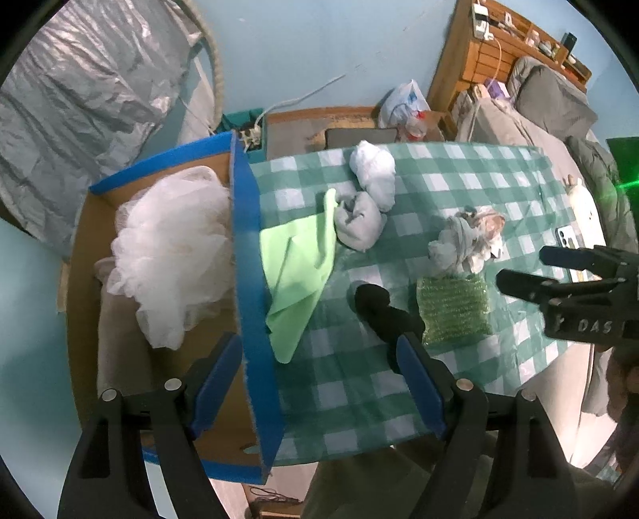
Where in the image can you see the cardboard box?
[252, 256]

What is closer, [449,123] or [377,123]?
[449,123]

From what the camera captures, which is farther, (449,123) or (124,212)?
(449,123)

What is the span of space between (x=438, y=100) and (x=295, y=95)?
77.5 centimetres

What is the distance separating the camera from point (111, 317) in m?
0.182

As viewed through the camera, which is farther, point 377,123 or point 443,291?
point 377,123

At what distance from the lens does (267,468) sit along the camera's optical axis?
0.131m

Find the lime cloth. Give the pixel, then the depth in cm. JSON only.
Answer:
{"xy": [300, 272], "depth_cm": 26.5}

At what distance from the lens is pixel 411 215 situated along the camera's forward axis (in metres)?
0.291

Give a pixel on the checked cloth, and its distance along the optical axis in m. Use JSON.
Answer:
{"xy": [459, 176], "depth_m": 0.306}

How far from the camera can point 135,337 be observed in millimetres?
200

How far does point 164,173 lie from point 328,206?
0.195 metres

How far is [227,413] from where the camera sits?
0.747ft

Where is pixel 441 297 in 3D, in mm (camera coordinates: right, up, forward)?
(137, -32, 247)

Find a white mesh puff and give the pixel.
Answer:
(172, 256)

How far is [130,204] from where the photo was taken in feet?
0.573

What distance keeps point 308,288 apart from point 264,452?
0.547 ft

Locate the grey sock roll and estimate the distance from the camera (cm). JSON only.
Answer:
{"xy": [360, 224], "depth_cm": 24.3}

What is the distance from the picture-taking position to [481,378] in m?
0.231

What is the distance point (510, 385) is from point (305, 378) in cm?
27.4

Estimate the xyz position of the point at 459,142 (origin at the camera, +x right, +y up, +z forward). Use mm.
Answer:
(239, 212, 324)

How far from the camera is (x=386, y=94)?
3.523 ft
